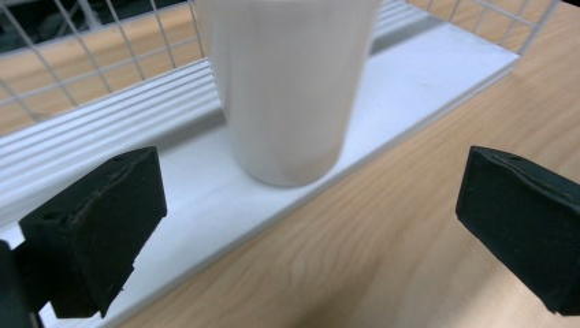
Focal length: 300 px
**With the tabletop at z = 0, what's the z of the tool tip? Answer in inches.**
2.6

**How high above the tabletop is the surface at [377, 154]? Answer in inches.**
0.0

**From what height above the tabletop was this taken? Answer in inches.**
6.1

